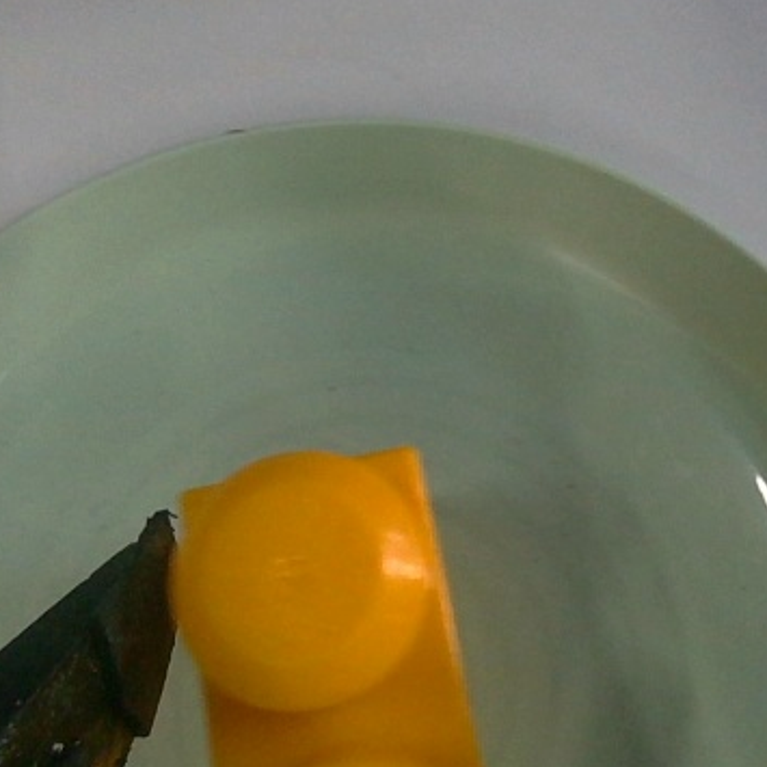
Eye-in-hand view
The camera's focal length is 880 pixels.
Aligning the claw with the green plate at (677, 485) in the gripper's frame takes 30 mm right and 20 mm down.
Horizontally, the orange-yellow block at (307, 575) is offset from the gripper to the left.
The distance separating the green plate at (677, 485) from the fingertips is 57 mm.
